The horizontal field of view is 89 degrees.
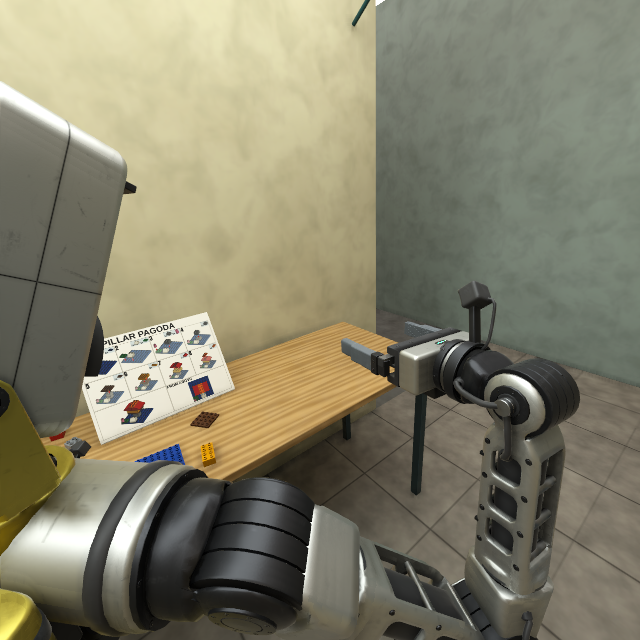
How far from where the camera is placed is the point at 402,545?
52.83 inches

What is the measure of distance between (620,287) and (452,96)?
1.958 meters

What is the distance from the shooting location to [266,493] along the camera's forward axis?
0.271 m

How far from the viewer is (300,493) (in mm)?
283

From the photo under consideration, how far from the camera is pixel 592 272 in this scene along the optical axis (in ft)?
7.441

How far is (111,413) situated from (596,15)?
324.9 cm

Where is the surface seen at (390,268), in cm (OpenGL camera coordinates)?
(81.6, 59.6, -372.5)

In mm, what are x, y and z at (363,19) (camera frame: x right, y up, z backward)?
(190, 1315, -1409)

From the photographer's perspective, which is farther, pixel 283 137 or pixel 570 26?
pixel 570 26

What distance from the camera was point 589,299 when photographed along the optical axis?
2.323 metres

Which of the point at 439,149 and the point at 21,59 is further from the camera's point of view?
the point at 439,149

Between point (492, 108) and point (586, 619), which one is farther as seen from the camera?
point (492, 108)

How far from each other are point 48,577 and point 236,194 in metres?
1.237

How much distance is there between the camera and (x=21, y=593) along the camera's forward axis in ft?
0.768

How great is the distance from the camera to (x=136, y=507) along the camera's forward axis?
255 millimetres

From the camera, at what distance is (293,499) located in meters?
0.275

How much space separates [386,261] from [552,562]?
9.777 ft

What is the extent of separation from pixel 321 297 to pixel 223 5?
115.1cm

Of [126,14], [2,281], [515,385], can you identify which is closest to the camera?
[2,281]

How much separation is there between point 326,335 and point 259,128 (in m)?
0.922

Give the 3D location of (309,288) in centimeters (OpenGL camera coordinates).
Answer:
(-5.2, 15.6, -159.6)

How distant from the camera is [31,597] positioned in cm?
24.2

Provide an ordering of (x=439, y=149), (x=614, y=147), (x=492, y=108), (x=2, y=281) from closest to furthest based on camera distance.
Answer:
(x=2, y=281)
(x=614, y=147)
(x=492, y=108)
(x=439, y=149)
